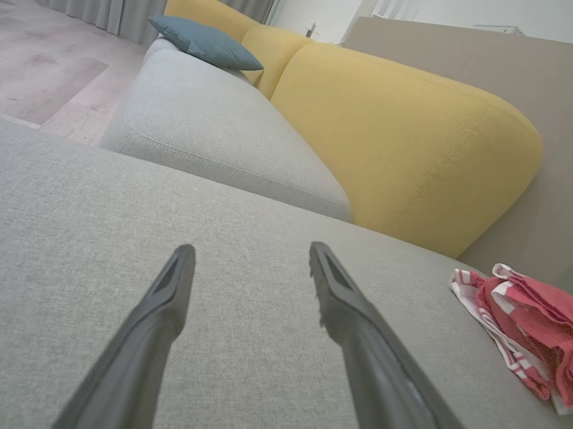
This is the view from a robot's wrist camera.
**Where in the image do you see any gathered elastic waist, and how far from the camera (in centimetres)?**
I can't find the gathered elastic waist in this picture.

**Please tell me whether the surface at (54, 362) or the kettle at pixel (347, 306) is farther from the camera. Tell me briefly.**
I don't see the kettle anywhere in the frame.

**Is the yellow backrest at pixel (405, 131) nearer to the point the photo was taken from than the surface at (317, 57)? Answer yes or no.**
yes

